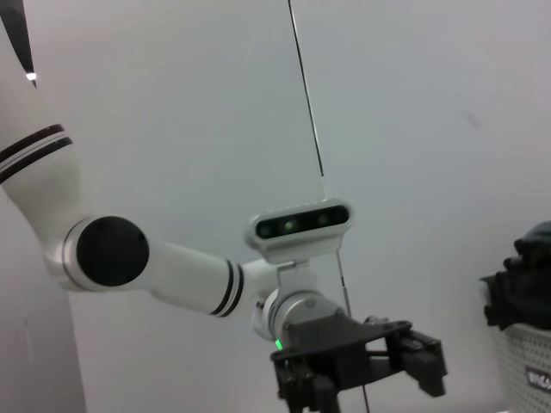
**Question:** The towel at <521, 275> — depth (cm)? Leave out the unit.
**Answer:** 56

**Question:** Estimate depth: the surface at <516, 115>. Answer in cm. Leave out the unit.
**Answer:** 76

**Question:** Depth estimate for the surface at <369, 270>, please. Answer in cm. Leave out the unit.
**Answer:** 75

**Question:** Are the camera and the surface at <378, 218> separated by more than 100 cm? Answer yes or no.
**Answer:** no

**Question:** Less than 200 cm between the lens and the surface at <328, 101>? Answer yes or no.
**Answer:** yes

